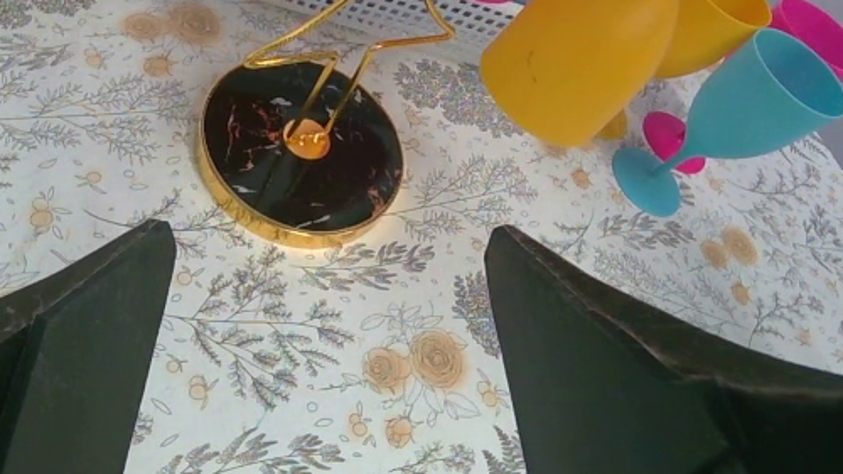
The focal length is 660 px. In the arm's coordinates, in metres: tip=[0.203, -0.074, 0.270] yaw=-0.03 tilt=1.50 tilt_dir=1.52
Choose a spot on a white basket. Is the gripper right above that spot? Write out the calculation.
White basket: pixel (388, 10)
Going straight down, the gripper lands at: (166, 456)
Offset right in the image ≈ 0.125 m
Offset up in the image ≈ 0.344 m
Image right, in the arm's axes = (cos(yaw), sin(yaw)) = (cos(-0.03), sin(-0.03)) = (1.000, -0.030)
Image up, in the arm's axes = (-sin(yaw), cos(yaw)) = (0.030, 1.000)
Move = offset right × image right + offset up × image up = 0.125 × (1.000, -0.030) + 0.344 × (0.030, 1.000) = (0.135, 0.340) m
Goal = tip + move = (0.203, -0.074) + (0.135, 0.340) = (0.338, 0.266) m
Length of the move = √(0.135² + 0.340²) = 0.366 m
Lined up (within 0.02 m)? 0.366 ≥ 0.02, so no
